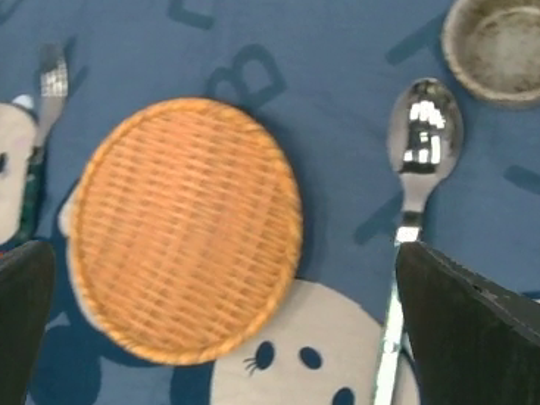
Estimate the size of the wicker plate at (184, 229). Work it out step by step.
True size ≈ 17.6 cm
Edges: (185, 99), (185, 363)
Size in pixels = 363 − 99 = 264 px
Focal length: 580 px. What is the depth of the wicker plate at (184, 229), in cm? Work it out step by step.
Distance from the camera = focal length × true size / size in pixels = 580 × 17.6 / 264 = 38.7 cm
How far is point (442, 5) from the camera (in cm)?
35.5
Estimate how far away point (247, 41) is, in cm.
40.9
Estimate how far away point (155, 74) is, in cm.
43.9
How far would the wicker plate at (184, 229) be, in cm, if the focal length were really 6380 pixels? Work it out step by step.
Distance from the camera = focal length × true size / size in pixels = 6380 × 17.6 / 264 = 425.3 cm
